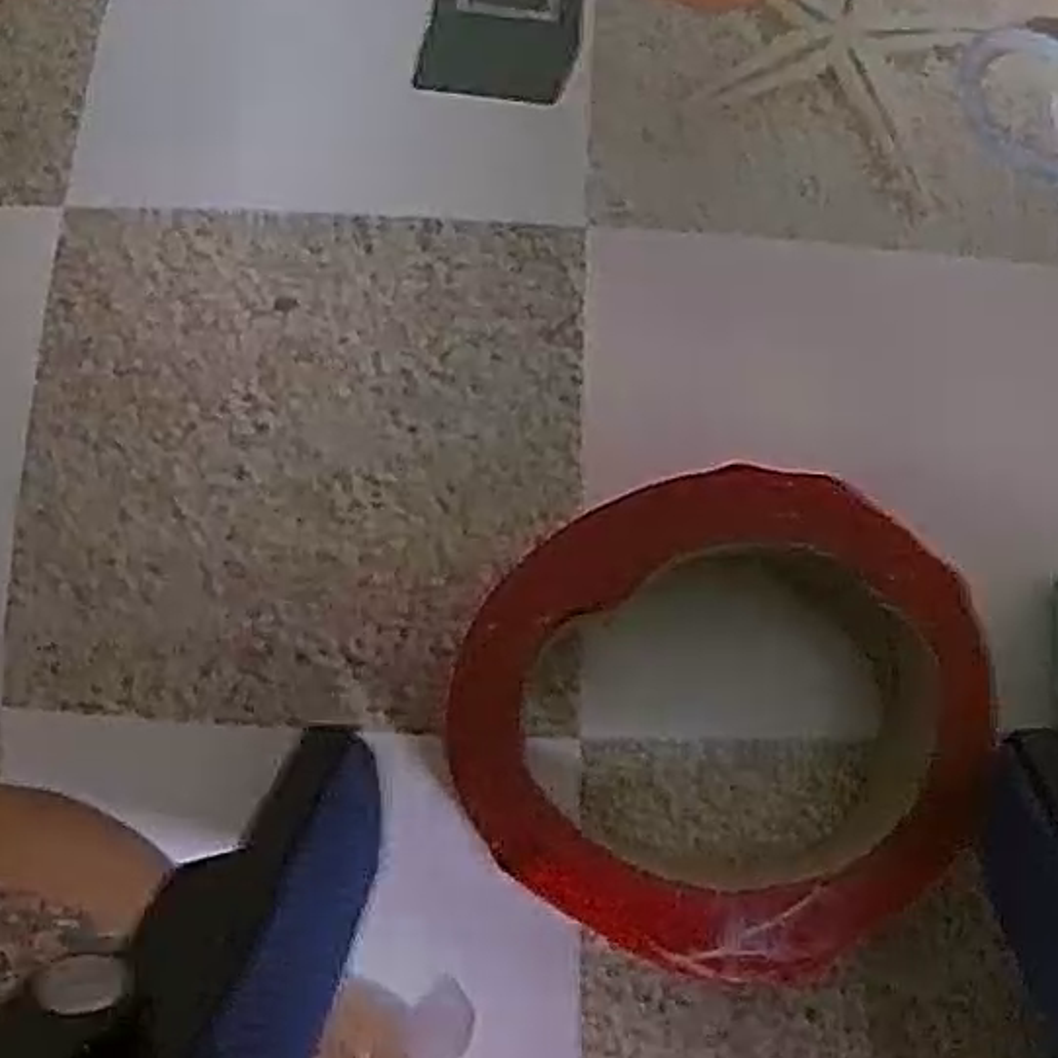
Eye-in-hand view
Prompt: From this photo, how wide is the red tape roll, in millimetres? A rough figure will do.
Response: 56 millimetres

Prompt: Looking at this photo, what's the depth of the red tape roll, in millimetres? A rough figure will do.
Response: 118 millimetres

